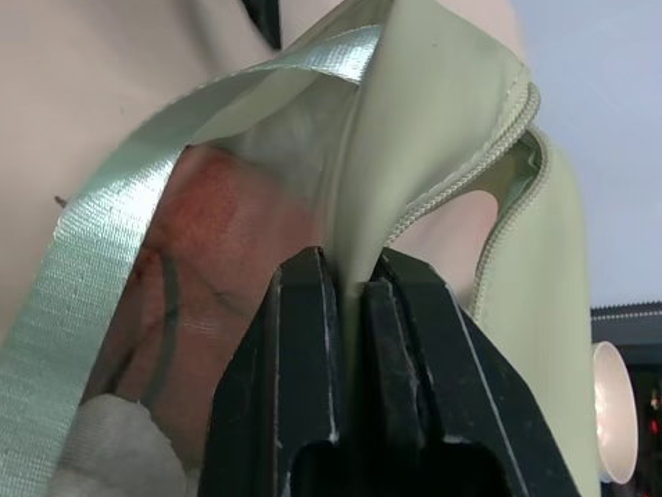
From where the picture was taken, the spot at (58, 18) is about 202 millimetres away.
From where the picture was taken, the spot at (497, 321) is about 116 millimetres away.
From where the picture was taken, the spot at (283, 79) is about 119 millimetres away.
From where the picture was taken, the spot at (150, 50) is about 236 millimetres away.
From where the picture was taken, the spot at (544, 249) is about 126 millimetres away.
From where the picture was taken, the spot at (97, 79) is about 213 millimetres away.
